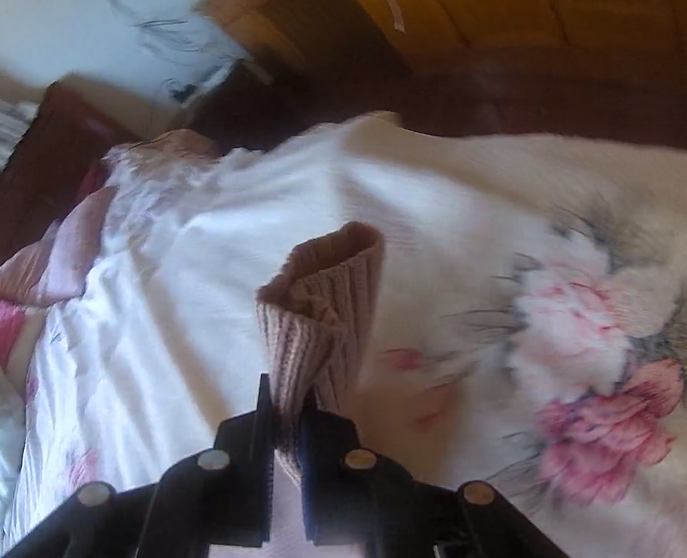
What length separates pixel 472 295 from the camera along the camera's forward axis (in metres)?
0.196

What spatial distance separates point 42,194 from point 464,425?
1724 millimetres

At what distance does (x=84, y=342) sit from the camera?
59.9 centimetres

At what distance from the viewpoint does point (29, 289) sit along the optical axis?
89.8cm

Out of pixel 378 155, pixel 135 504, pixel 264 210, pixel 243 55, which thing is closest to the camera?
pixel 135 504

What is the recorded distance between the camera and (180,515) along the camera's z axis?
0.055 metres

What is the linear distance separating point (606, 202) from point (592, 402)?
10.9cm

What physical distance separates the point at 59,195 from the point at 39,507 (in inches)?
51.70

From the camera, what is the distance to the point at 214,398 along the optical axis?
269 mm

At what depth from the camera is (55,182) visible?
48.57 inches

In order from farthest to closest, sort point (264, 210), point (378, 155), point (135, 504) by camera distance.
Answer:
1. point (264, 210)
2. point (378, 155)
3. point (135, 504)

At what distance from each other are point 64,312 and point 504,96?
4.319 ft

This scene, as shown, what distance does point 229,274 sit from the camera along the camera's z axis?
13.34 inches

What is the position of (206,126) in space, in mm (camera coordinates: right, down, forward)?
(-522, -611, 1363)

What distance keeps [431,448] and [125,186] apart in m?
1.047

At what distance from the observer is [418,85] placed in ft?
3.959

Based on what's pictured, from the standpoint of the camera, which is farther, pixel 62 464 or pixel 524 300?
pixel 62 464

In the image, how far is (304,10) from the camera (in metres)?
1.350

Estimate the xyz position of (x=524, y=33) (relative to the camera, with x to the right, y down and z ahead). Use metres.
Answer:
(0.550, -0.697, 0.848)

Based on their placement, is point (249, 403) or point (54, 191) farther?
point (54, 191)

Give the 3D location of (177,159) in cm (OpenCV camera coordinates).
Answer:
(-47.5, -35.7, 100.7)

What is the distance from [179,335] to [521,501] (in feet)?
1.026

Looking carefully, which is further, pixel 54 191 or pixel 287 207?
pixel 54 191
